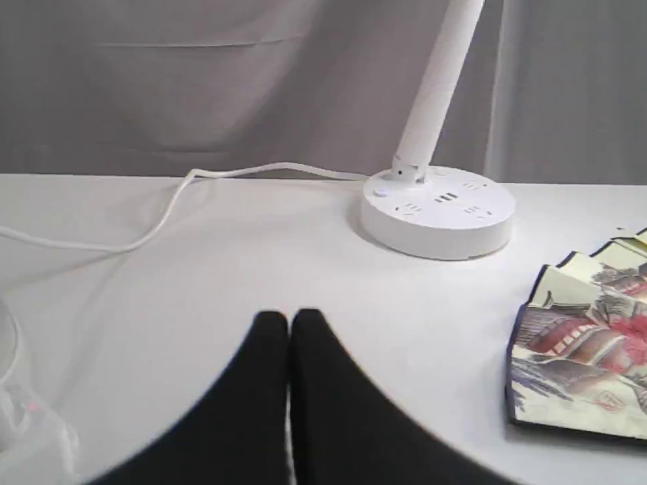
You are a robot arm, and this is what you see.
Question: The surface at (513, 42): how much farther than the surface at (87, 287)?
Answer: 77 centimeters

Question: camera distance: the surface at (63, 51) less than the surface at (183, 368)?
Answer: nope

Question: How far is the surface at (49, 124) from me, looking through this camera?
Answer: 144 centimeters

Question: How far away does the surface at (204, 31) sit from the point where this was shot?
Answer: 135 centimeters

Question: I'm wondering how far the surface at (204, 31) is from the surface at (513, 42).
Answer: 67 centimeters

